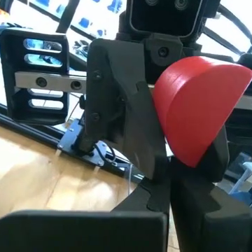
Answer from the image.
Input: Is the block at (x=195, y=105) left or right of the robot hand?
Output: It's right for the block at (x=195, y=105).
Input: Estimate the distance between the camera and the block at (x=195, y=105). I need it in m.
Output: Depth: 0.094 m.
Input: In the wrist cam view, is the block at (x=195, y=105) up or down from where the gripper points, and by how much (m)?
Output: Estimate: 0.032 m up.
